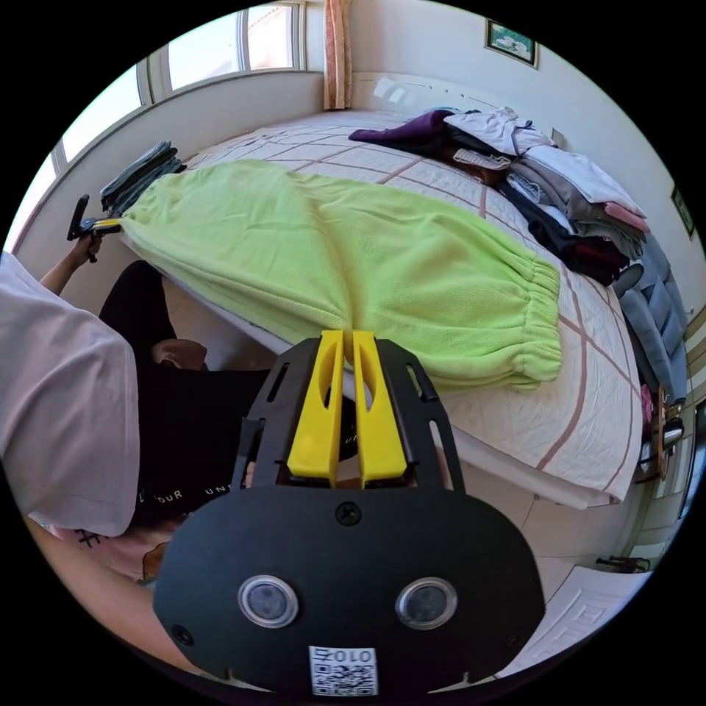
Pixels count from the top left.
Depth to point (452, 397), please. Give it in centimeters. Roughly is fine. About 18 centimeters.
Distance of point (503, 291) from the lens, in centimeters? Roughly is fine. Around 17 centimeters.
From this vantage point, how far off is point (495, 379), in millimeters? The camera is 161 millimeters from point (495, 379).
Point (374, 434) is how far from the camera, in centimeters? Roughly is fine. Roughly 7 centimeters.
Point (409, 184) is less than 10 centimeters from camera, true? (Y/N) N.
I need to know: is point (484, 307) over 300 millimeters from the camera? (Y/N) N.
